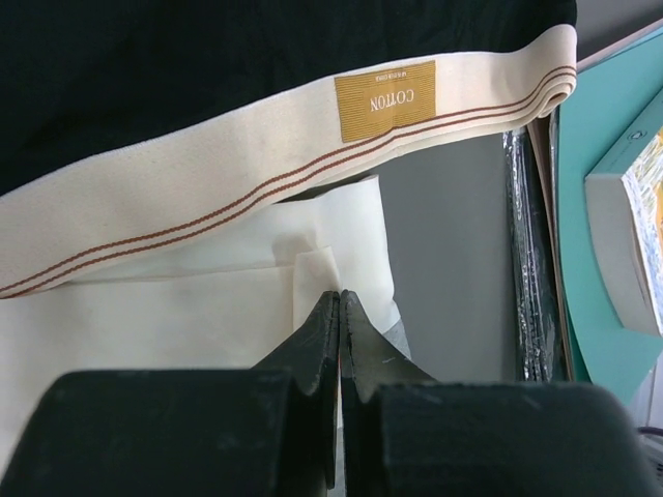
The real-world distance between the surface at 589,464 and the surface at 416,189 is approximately 170 mm.
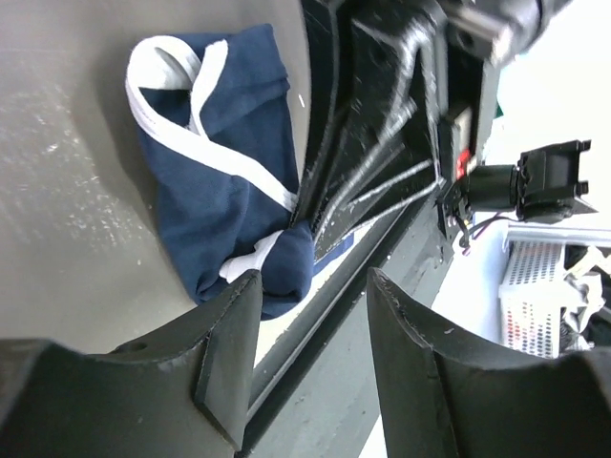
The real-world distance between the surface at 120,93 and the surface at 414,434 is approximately 148 mm.
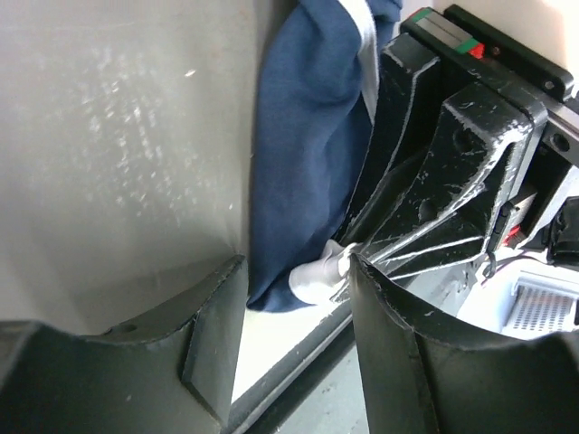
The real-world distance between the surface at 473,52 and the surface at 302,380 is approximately 197 mm.
